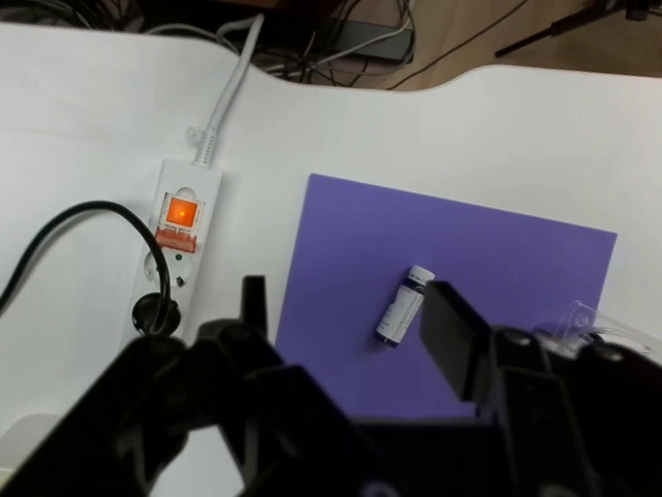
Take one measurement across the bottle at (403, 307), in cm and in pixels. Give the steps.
Actual span ≈ 7.7 cm
Opposite edges: (384, 341), (425, 269)
Apparent span = √((425 - 384)² + (341 - 269)²) = 83 px
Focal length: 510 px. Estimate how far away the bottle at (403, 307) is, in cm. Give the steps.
Depth = focal length × actual span / apparent span = 510 × 7.7 / 83 = 47.3 cm
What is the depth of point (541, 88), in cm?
48.2
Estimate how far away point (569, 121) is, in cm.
49.1
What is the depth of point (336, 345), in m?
0.49
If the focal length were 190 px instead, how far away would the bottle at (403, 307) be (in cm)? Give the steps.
Depth = focal length × actual span / apparent span = 190 × 7.7 / 83 = 17.6 cm
